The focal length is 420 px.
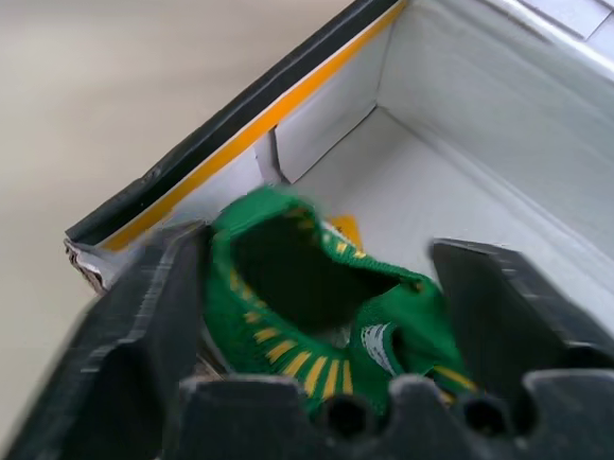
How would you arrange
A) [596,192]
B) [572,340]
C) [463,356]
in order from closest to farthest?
[572,340] → [463,356] → [596,192]

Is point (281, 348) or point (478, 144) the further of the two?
point (478, 144)

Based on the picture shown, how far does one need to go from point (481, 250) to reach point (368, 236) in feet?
0.26

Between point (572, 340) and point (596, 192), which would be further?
point (596, 192)

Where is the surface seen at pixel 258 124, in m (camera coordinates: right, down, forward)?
(-0.013, -0.029, 0.114)

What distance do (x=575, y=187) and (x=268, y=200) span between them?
0.360 feet

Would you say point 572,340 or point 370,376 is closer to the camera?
point 572,340

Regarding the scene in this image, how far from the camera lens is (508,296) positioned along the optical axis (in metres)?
0.07

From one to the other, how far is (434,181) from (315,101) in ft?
0.21

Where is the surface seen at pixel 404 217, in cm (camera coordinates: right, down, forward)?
(3.9, -0.5, 16.8)

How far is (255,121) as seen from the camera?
0.11 metres

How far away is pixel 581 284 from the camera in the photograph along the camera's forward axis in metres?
0.16

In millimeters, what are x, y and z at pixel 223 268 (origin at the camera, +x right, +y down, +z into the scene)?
(-20, 9, 100)

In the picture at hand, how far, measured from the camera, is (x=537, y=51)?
12.0 centimetres

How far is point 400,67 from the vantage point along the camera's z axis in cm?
16.2

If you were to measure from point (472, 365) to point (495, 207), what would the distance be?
0.331 ft

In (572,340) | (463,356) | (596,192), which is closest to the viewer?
(572,340)

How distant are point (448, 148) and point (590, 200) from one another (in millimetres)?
55

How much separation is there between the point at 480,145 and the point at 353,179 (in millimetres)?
51

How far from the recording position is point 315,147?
0.17 metres

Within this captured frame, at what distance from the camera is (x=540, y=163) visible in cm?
15.1

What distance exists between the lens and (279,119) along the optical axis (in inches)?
4.86

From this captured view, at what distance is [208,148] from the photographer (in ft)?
0.34
